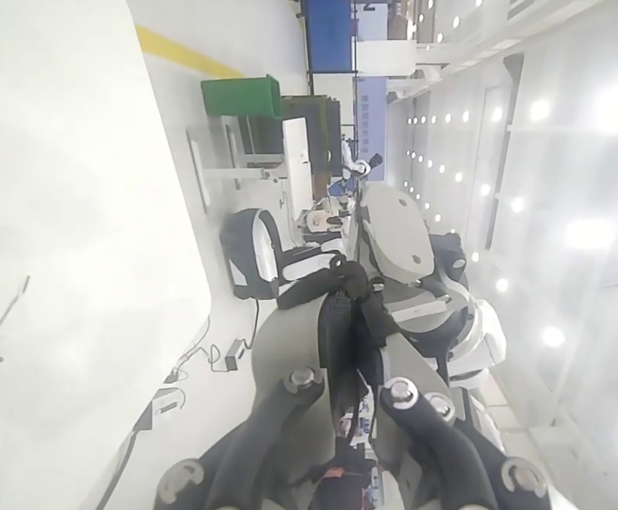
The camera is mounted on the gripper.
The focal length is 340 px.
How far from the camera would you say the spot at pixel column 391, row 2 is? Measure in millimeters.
approx. 5740 mm
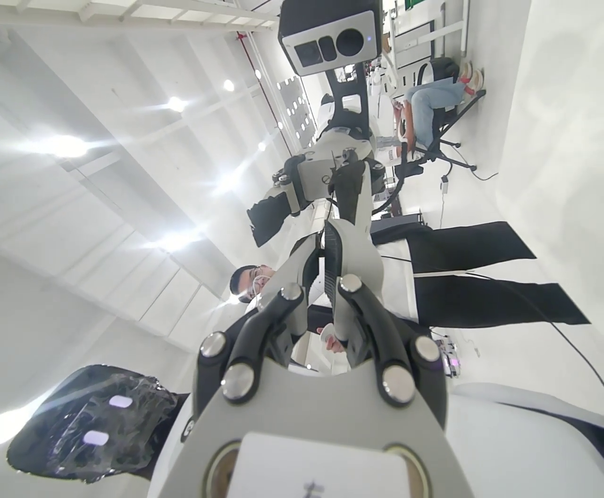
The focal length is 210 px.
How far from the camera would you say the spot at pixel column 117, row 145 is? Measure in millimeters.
approx. 3510 mm
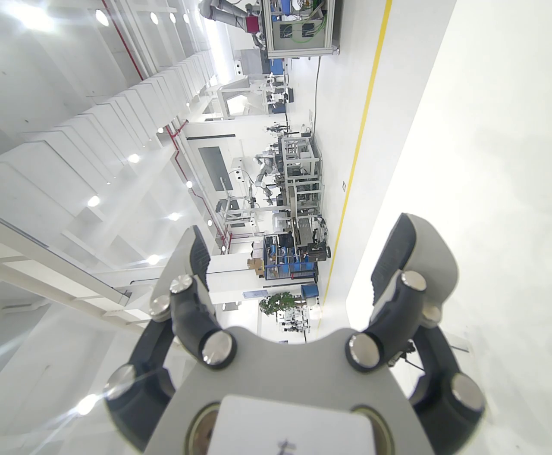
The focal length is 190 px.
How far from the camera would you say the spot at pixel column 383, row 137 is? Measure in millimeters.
approx. 1691 mm
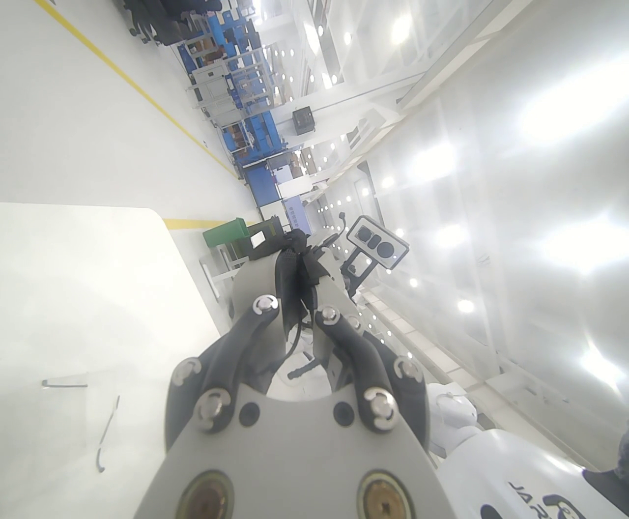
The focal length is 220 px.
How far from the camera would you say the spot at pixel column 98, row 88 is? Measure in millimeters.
approx. 1729 mm
